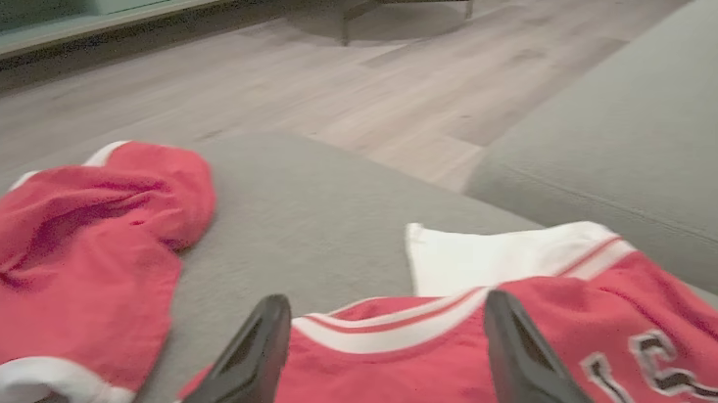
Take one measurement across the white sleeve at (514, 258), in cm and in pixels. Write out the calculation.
Physical span ≈ 11.0 cm
Edge pixels: (409, 259), (582, 258)
Span in pixels = sqrt((582 - 409)^2 + (259 - 258)^2) = 173 px
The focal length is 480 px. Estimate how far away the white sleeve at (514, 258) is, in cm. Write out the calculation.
Distance = focal length * physical span / span in pixels = 480 * 11.0 / 173 = 30.5 cm
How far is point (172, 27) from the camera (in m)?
2.302
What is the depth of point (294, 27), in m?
2.211
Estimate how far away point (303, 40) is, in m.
2.061
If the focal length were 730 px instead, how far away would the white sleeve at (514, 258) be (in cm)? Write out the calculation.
Distance = focal length * physical span / span in pixels = 730 * 11.0 / 173 = 46.4 cm
